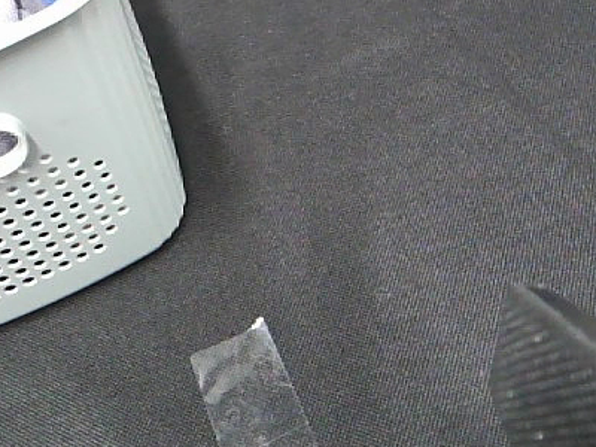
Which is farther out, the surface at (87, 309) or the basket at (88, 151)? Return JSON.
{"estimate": "surface at (87, 309)"}
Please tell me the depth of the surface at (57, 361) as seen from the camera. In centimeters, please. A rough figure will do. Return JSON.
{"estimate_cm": 41}
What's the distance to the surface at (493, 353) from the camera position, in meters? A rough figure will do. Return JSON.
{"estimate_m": 0.39}
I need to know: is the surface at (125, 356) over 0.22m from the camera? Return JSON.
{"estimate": true}
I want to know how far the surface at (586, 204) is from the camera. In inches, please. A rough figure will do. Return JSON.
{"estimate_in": 17}
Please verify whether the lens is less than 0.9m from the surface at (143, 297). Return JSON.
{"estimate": true}
